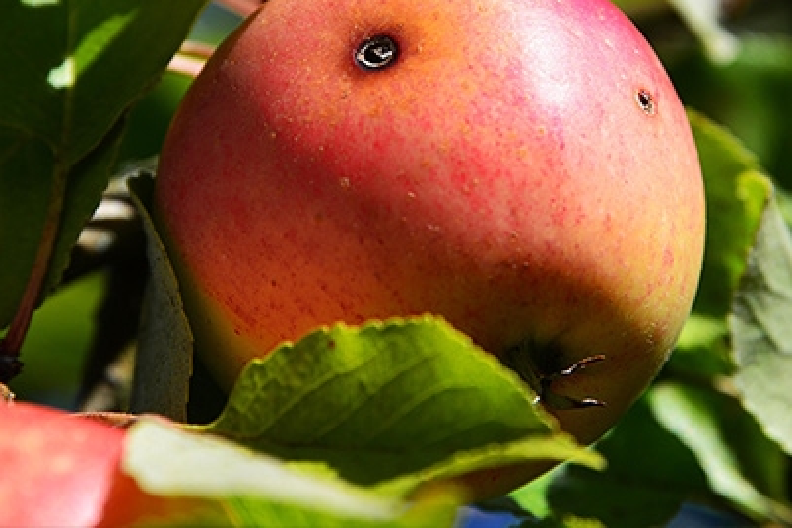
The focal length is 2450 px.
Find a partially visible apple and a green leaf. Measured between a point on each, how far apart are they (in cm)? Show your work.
Partially visible apple: pixel (440, 174), depth ≈ 30.7 cm
Green leaf: pixel (391, 404), depth ≈ 29.6 cm
Difference across the image ≈ 2.8 cm
Depth difference = 30.7 - 29.6 = 1.1 cm
Distance = sqrt(difference across the image^2 + depth difference^2) = sqrt(2.8^2 + 1.1^2) = 3.0 cm
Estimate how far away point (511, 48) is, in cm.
31.6
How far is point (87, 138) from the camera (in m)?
0.35
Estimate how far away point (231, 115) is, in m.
0.32
